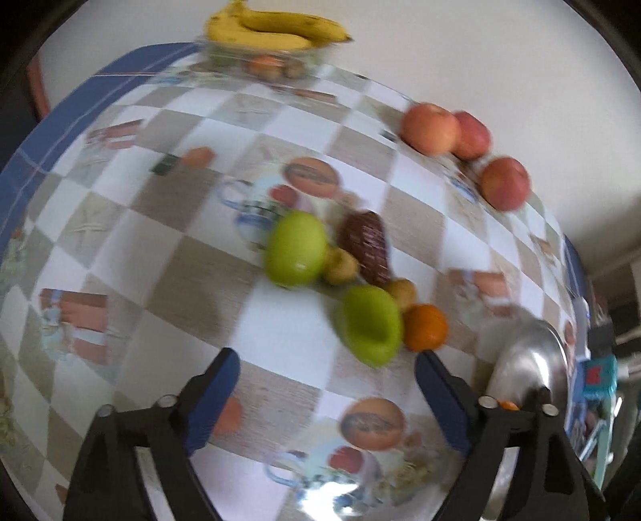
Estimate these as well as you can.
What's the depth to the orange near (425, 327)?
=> Estimated at 153 mm.
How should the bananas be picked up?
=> Grip them gently around the middle so they don't bruise.
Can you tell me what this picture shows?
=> A dark two-fingered gripper reaches over a round table with a checked, printed covering, where green, brown, orange and reddish fruits lie near a metal bowl and a clear container topped with bananas.
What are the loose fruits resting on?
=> A table with a checked, printed covering
